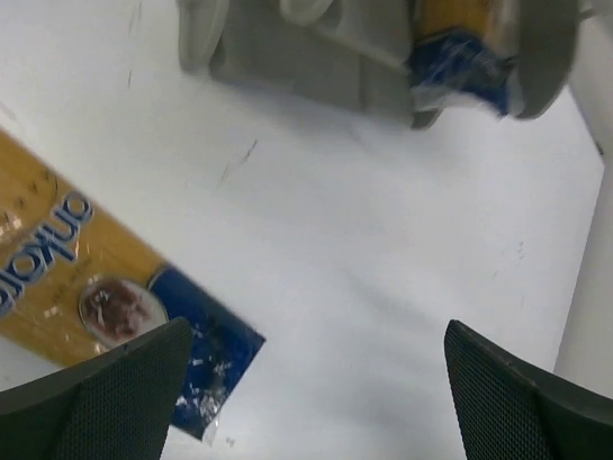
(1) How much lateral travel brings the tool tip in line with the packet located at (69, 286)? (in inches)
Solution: 5.3 inches left to line up with the packet located at (69, 286).
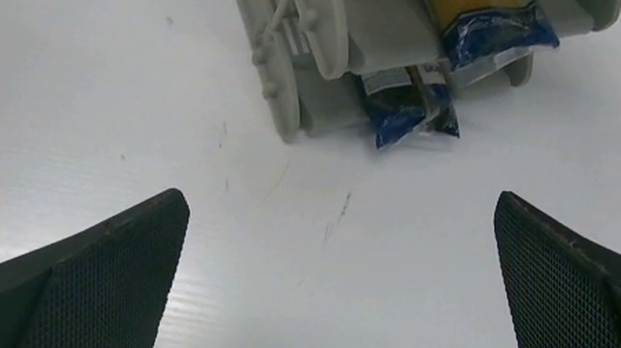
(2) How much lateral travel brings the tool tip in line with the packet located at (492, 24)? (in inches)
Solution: 3.4 inches right to line up with the packet located at (492, 24).
